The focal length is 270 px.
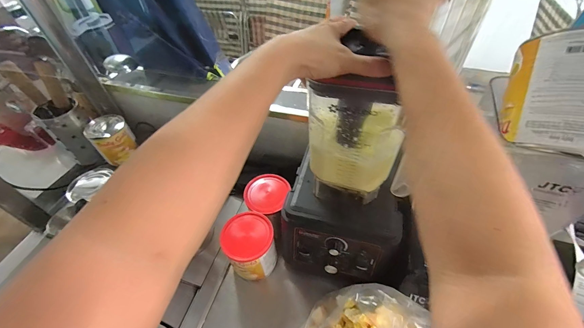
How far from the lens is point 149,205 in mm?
172

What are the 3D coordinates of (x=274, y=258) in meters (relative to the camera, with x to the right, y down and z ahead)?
(-0.036, 0.193, 0.555)

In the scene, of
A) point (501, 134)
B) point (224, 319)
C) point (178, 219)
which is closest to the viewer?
point (178, 219)

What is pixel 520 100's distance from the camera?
260mm

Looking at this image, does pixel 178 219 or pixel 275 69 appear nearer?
pixel 178 219

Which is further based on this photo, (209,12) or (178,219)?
(209,12)

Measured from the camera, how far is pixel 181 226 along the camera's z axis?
0.597ft

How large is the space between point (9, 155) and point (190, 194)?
1039mm

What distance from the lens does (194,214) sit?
189mm

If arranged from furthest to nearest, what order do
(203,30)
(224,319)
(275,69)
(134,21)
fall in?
(134,21) → (203,30) → (224,319) → (275,69)

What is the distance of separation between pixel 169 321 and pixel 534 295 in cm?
59.7

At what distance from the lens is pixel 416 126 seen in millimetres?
220

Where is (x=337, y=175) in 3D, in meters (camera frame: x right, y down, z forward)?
(0.069, 0.017, 0.407)

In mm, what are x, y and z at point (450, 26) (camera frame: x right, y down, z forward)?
(1086, -940, 1822)

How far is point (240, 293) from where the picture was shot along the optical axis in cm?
56.5

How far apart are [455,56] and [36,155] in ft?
7.903

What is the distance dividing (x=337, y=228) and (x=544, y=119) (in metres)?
0.316

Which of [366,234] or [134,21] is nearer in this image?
[366,234]

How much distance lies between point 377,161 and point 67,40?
29.52 inches

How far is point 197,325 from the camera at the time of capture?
0.527 m

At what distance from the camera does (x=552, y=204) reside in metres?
0.282

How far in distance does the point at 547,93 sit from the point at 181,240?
0.330 meters

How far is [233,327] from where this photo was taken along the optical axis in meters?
0.528
